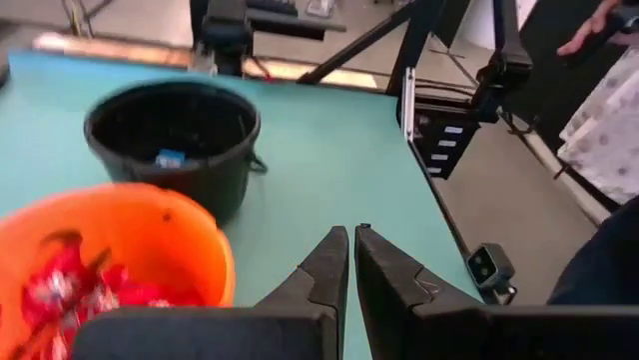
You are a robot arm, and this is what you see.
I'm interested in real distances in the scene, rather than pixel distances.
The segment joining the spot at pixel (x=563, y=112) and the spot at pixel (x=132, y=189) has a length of 121.2 inches.
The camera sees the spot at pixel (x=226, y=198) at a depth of 15.1 inches.
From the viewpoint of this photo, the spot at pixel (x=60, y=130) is 19.7 inches away.
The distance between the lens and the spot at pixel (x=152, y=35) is 108.9 inches.
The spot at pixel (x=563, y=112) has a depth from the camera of 98.5 inches.
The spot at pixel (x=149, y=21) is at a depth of 116.4 inches.
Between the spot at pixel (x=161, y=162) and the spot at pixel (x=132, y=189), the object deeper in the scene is the spot at pixel (x=161, y=162).
